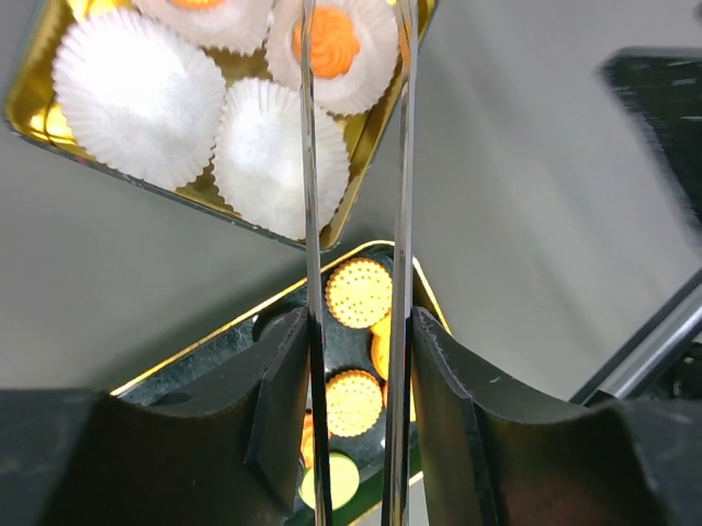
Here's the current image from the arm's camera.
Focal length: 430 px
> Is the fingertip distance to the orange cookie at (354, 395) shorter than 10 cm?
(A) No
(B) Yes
A
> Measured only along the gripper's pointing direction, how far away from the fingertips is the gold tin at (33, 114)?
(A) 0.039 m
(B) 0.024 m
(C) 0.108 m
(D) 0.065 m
C
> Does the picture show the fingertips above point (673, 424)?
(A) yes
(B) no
A
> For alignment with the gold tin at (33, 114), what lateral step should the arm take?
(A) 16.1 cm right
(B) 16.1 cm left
B
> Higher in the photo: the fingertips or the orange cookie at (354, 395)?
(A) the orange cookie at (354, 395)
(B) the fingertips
B
